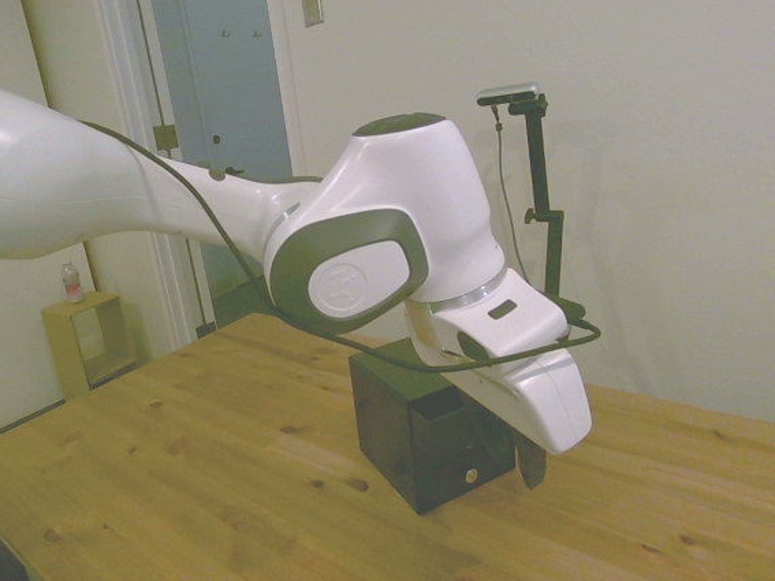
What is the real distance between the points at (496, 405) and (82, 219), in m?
0.34
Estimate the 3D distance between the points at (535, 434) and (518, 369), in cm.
6.0
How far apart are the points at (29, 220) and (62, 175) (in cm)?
3.3
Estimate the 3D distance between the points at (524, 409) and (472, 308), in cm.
8.2
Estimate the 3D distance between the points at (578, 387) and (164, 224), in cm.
33.5
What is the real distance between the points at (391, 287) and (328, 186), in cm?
8.2
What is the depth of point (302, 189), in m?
0.44
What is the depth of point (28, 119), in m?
0.32
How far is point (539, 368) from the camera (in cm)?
36.8
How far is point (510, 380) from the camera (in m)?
0.37
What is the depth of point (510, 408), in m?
0.41
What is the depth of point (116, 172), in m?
0.38
